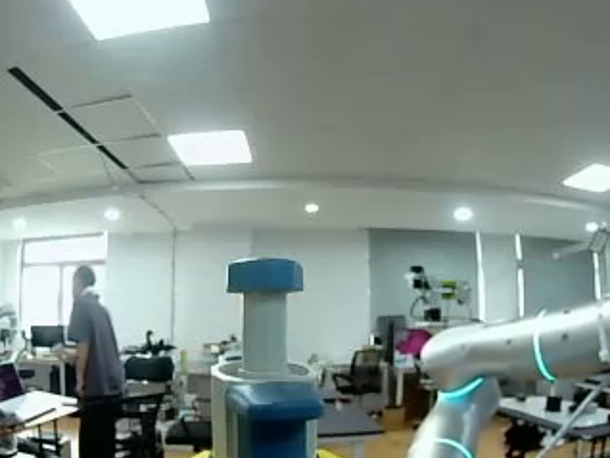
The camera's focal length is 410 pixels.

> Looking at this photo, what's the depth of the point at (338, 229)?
5.51 metres or so.
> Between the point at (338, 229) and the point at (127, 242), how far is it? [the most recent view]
Around 2.89 metres, point to point.
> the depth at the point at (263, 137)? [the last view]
Depth: 3.13 metres.
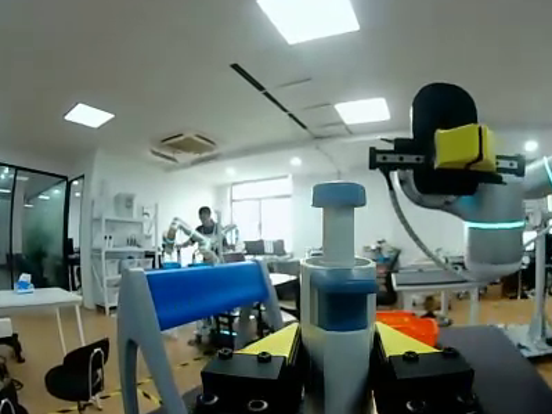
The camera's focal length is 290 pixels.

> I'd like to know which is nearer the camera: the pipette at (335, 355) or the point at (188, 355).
The pipette at (335, 355), I think.
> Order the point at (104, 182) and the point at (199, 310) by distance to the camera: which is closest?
The point at (199, 310) is closer to the camera.
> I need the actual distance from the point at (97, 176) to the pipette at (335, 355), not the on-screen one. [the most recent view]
Around 5.16 metres.
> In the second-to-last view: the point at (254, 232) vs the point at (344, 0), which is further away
The point at (254, 232) is further.
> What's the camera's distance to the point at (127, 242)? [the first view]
It's about 5.23 metres away.
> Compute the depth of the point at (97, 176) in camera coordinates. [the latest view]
I'd estimate 4.23 metres.
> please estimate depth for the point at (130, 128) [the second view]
Estimated at 3.68 metres.
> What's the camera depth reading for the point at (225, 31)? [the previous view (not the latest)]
Its depth is about 1.89 metres.
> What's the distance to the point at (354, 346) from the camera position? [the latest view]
0.09 metres, roughly.
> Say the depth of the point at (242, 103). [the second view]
That's 3.25 metres.
